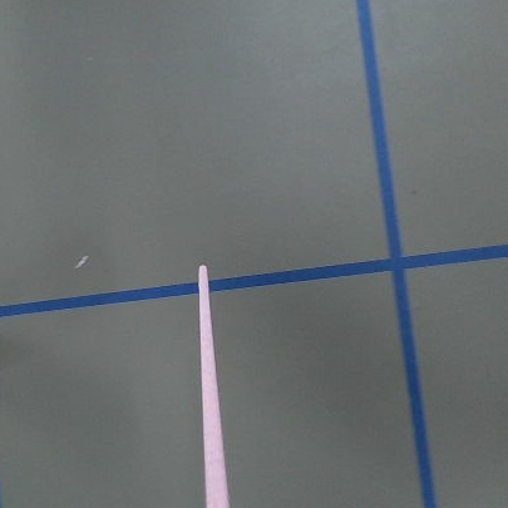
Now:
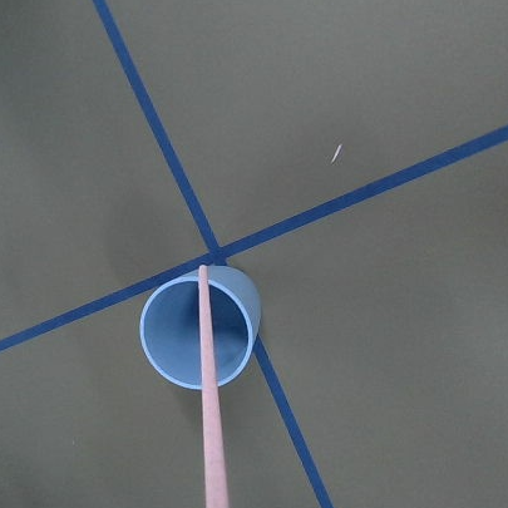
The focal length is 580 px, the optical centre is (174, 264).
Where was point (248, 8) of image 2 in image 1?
[46, 129]
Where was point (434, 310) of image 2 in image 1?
[120, 410]
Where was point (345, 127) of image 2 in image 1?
[92, 244]
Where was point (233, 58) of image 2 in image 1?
[25, 163]
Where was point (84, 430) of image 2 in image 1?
out of view
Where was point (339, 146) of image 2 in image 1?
[84, 257]
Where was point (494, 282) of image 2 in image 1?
[167, 400]
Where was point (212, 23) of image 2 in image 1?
[17, 131]
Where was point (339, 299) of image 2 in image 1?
[53, 379]
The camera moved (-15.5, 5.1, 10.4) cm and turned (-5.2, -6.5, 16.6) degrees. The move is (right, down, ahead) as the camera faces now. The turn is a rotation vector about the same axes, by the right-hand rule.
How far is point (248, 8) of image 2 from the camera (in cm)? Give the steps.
Match in image 1: (46, 129)
Lens distortion: small
With the camera's turn undone = (46, 129) rotated by (5.2, 6.5, -16.6) degrees = (70, 110)
Parallax in x = 70 - 248 = -178 px
Pixels from centre = 70 - 174 = -104 px
Depth = (focal length × move right - pixels from centre × move ahead) / parallax = (580 × (-15.5) - (-104) × 10.4) / (-178) = (-8990 - (-1081.6)) / (-178) = -7908.4 / (-178) = 44.4 cm
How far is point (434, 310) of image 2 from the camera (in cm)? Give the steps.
Match in image 1: (120, 410)
Lens distortion: small
With the camera's turn undone = (120, 410) rotated by (5.2, 6.5, -16.6) degrees = (221, 355)
Parallax in x = 221 - 434 = -213 px
Pixels from centre = 221 - 174 = 47 px
Depth = (focal length × move right - pixels from centre × move ahead) / parallax = (580 × (-15.5) - 47 × 10.4) / (-213) = (-8990 - 488.8) / (-213) = -9478.8 / (-213) = 44.5 cm
